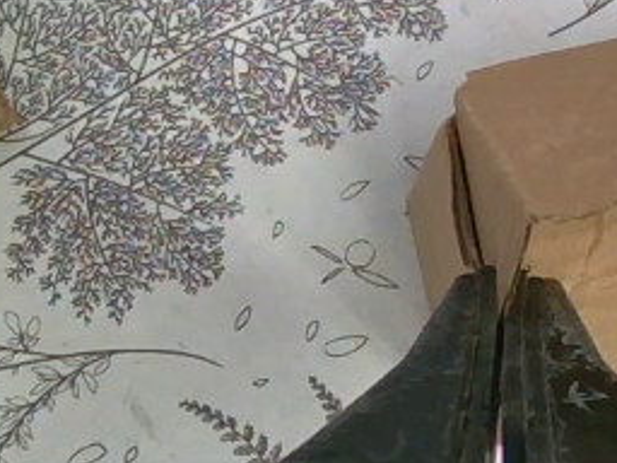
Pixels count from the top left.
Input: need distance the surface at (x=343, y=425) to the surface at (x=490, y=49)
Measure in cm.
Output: 17.0 centimetres
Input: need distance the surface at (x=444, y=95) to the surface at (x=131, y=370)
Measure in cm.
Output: 9.4 centimetres
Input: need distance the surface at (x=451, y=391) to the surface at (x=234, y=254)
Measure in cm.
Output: 15.1 centimetres
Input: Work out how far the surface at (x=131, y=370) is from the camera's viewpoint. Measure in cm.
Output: 24.3 centimetres
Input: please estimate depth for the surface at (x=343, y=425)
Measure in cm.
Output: 9.3 centimetres
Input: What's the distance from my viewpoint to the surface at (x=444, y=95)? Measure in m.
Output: 0.245 metres
